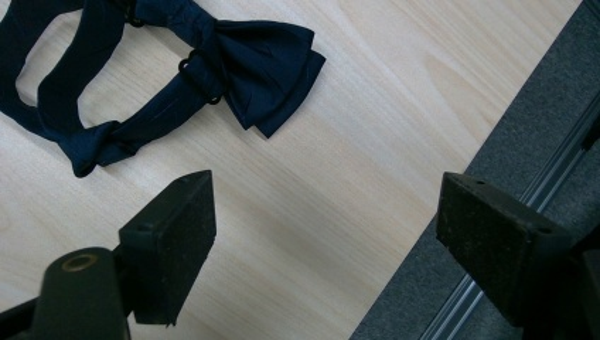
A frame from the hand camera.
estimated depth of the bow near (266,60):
0.147 m.
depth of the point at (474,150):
0.180 m.
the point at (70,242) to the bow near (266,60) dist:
0.129 m.
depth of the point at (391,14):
0.166 m.
